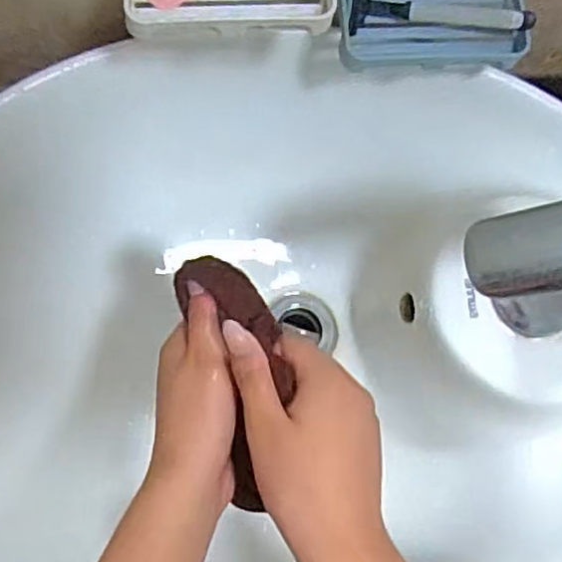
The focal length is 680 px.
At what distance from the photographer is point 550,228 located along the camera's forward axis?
1.025 ft

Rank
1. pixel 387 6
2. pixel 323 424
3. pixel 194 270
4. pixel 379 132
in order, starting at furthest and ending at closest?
pixel 379 132, pixel 387 6, pixel 194 270, pixel 323 424

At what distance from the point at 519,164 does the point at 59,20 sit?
37.8 cm

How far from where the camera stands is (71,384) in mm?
537

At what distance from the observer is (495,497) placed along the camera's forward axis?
0.51 m

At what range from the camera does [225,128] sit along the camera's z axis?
1.833ft

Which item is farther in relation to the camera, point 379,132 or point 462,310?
point 379,132

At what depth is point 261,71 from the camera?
529 mm

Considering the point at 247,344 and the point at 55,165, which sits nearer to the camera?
the point at 247,344

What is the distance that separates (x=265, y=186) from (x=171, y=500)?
1.073 ft

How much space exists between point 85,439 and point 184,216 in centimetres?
20.3

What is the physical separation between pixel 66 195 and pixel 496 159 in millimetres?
340

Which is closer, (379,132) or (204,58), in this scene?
(204,58)

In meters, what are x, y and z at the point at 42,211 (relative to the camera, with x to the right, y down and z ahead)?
(-0.187, -0.054, 0.513)

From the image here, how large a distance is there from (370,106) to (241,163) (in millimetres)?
116

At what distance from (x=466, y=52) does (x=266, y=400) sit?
0.29 metres

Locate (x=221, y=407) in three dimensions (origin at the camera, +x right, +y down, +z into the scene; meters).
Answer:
(-0.031, 0.064, 0.351)

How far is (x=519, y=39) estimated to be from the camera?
1.551ft

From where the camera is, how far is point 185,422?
0.34 meters

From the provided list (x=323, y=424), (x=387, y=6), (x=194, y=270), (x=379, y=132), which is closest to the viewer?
(x=323, y=424)

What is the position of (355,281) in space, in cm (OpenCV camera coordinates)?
(6.3, 0.0, 60.1)

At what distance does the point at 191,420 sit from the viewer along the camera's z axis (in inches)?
13.48

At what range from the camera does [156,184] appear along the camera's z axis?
562 mm
